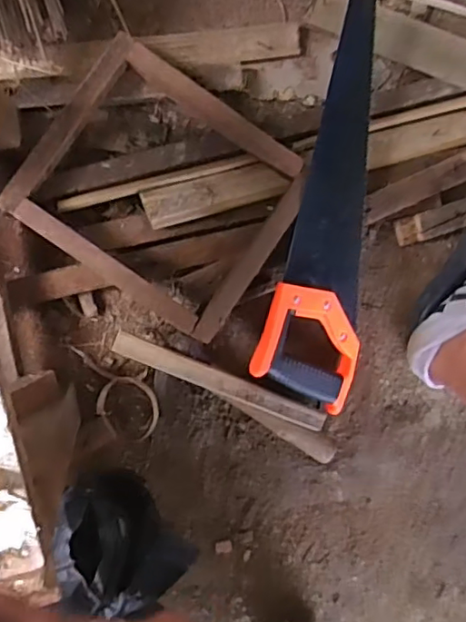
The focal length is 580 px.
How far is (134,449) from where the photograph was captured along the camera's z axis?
2.058ft

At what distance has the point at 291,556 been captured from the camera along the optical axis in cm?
66.9

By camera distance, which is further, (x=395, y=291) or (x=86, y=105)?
(x=395, y=291)

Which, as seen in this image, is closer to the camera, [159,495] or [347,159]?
[347,159]

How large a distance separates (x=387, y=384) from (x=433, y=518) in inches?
6.88

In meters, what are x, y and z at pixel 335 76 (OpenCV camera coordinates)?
(0.097, -0.222, 0.546)

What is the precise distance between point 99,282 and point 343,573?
1.419ft

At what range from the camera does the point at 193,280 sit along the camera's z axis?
594 millimetres

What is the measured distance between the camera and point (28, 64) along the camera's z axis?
21.88 inches

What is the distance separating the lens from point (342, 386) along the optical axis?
2.087 feet

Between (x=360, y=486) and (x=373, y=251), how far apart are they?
0.27 meters

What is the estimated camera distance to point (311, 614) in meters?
0.68

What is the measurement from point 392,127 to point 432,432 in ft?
1.14

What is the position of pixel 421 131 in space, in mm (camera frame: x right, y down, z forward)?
(204, -195, 628)

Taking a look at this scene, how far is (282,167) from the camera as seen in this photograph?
56.9 centimetres

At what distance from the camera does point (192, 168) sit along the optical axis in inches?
23.41

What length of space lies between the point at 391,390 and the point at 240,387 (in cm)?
18.4

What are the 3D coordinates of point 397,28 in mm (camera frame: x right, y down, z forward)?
(179, -307, 626)

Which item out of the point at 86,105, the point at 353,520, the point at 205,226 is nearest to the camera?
the point at 86,105

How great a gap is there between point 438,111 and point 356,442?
37.8 centimetres

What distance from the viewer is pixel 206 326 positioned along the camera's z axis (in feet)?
1.87

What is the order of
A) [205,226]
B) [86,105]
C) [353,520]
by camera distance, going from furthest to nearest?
[353,520], [205,226], [86,105]

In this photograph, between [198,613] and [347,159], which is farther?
[198,613]
